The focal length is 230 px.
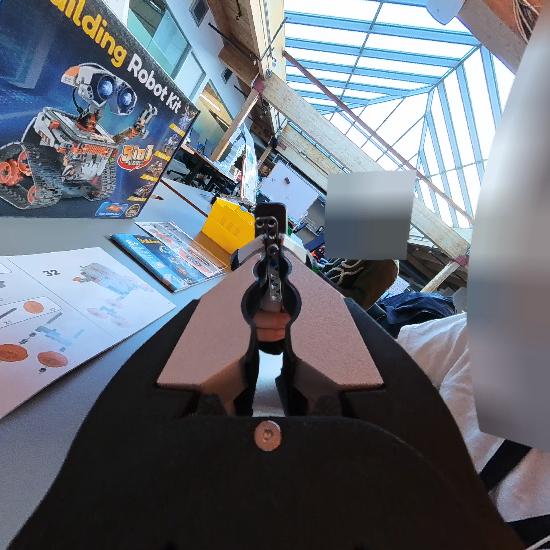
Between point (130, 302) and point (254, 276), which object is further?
point (130, 302)

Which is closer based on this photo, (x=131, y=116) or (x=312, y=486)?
(x=312, y=486)

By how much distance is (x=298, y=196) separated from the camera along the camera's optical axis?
393.5cm

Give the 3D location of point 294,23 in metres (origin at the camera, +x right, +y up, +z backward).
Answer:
(0.416, 5.249, -4.819)

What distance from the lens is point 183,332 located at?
0.080m

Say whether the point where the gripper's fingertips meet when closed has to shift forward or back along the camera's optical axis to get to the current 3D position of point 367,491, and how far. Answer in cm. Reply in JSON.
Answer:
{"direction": "back", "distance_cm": 11.0}

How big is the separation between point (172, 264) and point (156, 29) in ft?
19.703

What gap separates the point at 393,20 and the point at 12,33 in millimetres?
6210

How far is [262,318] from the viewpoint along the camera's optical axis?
24.3 cm

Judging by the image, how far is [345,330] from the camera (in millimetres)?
81

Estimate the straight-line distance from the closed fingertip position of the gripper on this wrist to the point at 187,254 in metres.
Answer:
0.350

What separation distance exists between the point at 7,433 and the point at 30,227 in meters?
0.222

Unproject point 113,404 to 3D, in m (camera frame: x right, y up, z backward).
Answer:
(-0.042, -0.034, -0.060)

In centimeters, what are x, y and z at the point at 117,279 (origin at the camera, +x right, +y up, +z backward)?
(-18.7, -0.5, -27.3)

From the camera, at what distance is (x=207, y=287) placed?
0.407m

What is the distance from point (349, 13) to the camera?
4.248m

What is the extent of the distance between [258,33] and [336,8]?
1498 mm

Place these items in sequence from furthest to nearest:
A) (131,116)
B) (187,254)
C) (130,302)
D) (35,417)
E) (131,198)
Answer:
(187,254) > (131,198) > (131,116) > (130,302) > (35,417)

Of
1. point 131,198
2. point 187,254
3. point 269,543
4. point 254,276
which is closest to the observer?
point 269,543

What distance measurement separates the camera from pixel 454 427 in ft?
0.181

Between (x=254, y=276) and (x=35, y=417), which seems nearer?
(x=254, y=276)

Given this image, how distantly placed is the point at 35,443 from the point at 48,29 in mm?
286

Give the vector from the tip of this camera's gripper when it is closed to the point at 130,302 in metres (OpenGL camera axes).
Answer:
(-0.161, -0.045, -0.106)

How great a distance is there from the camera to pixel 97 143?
0.873 feet

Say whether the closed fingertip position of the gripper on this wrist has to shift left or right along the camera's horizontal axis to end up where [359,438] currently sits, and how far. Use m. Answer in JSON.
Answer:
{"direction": "right", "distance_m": 0.019}

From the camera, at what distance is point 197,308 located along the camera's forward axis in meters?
0.090

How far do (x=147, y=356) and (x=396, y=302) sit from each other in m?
1.555
